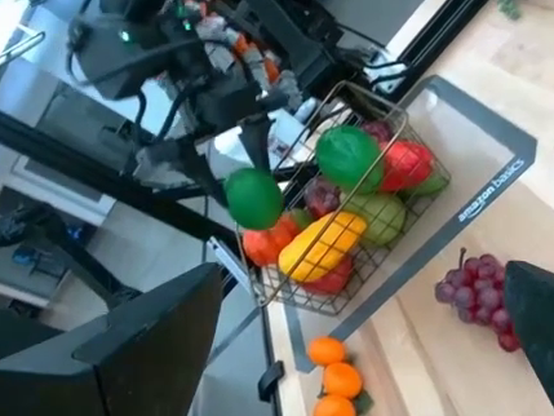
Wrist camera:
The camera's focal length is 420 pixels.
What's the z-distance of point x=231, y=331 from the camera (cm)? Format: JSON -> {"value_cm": 254}
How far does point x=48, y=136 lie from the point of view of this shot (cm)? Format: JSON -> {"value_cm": 67}
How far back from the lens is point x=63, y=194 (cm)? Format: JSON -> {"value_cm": 547}
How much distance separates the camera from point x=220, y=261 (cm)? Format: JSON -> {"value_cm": 79}
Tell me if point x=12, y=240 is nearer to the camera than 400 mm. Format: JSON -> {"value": false}
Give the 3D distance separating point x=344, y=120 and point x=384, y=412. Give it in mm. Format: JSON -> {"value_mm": 511}
